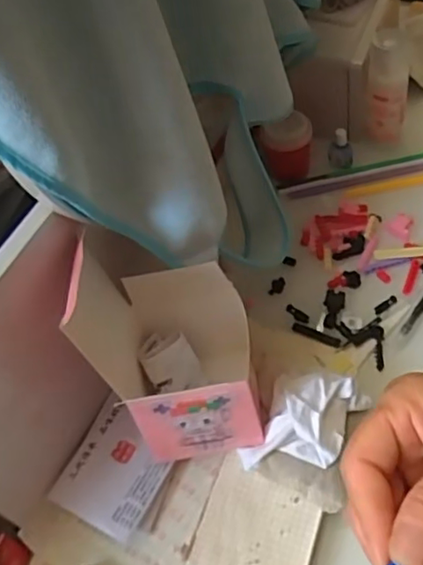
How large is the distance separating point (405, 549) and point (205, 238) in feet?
0.956

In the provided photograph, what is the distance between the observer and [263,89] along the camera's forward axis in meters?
0.475

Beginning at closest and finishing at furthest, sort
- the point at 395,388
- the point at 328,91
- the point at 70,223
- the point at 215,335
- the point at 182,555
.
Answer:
the point at 395,388 → the point at 70,223 → the point at 182,555 → the point at 215,335 → the point at 328,91

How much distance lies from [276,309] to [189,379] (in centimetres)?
12.2

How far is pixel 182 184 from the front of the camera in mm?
427

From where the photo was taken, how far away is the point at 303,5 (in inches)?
21.80

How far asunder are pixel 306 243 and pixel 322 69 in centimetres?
20.3

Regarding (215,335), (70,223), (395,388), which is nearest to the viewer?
(395,388)

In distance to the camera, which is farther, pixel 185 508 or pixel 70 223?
pixel 185 508

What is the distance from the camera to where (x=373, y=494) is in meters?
0.251

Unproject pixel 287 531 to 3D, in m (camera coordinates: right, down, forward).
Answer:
(0.059, 0.183, 0.476)

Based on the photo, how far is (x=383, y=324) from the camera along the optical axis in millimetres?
570

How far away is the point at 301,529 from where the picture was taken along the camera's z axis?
0.475 meters

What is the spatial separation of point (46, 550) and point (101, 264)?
223 millimetres

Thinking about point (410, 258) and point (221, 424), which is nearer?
point (221, 424)

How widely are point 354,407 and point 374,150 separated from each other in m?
0.355

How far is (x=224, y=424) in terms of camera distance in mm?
479

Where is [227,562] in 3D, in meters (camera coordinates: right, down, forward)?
(0.014, 0.201, 0.475)

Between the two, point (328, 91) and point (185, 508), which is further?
point (328, 91)

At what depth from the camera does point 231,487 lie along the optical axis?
503mm

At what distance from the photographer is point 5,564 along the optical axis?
0.499m

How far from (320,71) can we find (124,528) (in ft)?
1.608

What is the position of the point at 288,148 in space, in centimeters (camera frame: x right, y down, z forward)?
(8.9, -15.3, 65.1)
